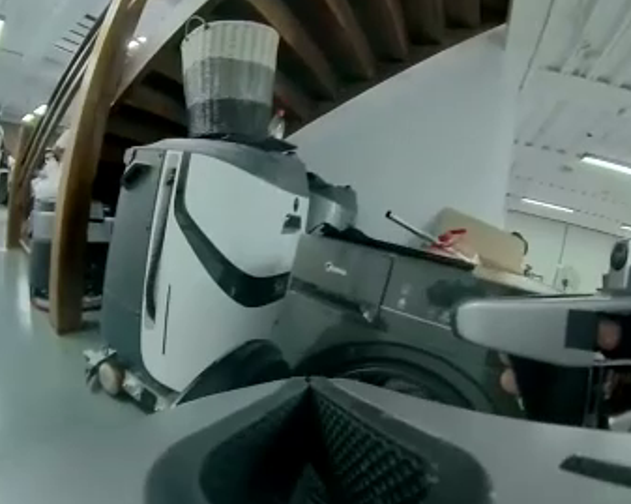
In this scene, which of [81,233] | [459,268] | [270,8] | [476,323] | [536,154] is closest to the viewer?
[476,323]

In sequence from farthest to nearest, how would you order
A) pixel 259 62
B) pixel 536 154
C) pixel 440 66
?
1. pixel 536 154
2. pixel 440 66
3. pixel 259 62

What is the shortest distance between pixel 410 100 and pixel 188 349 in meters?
1.922

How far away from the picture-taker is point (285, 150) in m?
0.950

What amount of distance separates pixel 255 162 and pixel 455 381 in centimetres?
76.3

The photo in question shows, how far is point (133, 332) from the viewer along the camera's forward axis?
2.880 ft

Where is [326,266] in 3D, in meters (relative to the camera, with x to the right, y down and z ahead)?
(0.022, 0.030, 0.560)

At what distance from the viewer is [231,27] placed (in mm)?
785

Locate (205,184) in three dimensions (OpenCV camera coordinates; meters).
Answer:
(-0.329, -0.200, 0.791)

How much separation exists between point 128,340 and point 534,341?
1138mm

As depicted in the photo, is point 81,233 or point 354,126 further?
point 354,126

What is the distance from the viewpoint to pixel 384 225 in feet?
6.153

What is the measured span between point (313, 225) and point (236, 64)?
0.873m

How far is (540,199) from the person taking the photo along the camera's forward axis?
4103 millimetres

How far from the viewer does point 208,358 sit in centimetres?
83.0

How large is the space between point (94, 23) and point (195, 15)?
1.033 m

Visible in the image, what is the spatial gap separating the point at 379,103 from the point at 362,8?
65.9 centimetres

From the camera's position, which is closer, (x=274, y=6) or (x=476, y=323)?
(x=476, y=323)

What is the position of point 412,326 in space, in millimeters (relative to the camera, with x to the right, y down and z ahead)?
(173, 134, 486)

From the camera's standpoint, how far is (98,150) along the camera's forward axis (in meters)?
1.165

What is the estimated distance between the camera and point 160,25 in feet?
3.204

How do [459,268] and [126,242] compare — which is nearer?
[459,268]

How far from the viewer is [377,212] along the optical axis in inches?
74.06
